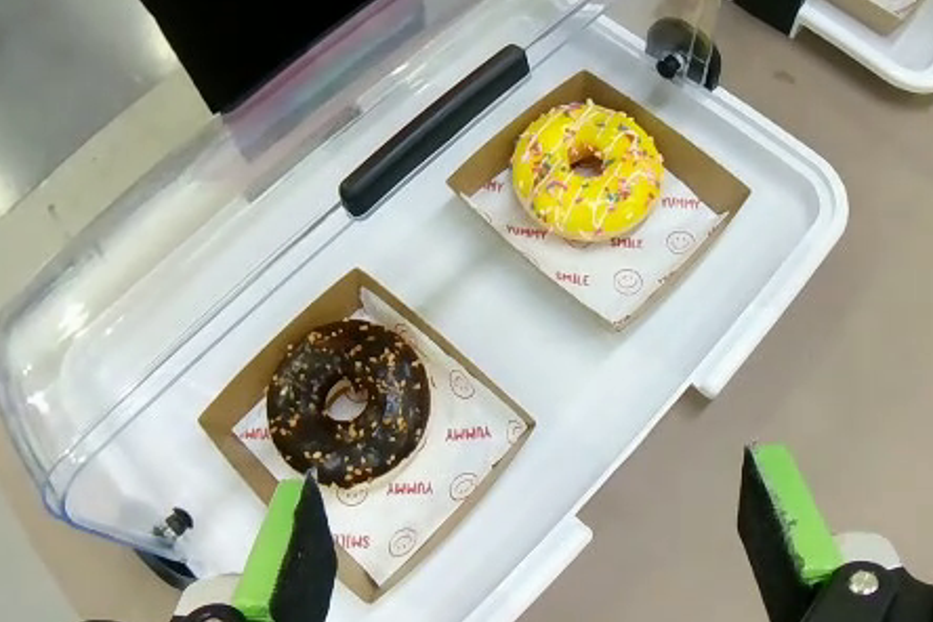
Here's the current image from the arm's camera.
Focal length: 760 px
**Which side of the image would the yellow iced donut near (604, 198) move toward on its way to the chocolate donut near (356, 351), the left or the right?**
left

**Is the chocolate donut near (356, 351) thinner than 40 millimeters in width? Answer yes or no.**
no

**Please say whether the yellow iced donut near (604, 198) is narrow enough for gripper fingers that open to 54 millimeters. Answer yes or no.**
no

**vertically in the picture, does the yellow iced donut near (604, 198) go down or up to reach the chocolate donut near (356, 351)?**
down

